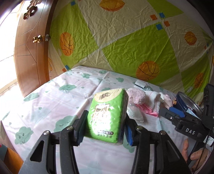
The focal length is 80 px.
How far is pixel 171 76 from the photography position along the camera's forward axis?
416mm

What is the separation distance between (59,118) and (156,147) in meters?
0.200

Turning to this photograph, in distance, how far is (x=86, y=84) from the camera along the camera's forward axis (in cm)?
33.5

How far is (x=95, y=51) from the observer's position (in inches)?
17.41

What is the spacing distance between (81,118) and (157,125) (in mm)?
233

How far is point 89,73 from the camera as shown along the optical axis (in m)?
0.439

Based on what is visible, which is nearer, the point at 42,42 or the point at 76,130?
the point at 76,130

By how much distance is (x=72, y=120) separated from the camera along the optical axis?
0.175 metres

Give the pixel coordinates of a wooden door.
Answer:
[30, 53]

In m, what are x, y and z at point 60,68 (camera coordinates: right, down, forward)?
(-0.362, -0.194, 0.592)

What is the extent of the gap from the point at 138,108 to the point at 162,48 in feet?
1.273

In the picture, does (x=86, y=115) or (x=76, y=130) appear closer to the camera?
(x=76, y=130)

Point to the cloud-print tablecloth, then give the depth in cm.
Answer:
(53, 96), 23.1 cm

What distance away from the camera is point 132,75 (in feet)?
1.600

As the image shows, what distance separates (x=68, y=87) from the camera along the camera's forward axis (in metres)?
0.287

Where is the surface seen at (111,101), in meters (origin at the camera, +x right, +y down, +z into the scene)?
(0.008, 0.012, 0.096)

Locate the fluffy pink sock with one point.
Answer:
(136, 96)

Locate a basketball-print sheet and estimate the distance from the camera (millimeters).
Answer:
(133, 46), 380 millimeters

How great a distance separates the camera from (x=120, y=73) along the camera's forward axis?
0.504m

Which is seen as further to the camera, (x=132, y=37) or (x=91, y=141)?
(x=132, y=37)

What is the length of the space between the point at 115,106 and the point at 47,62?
67.1cm
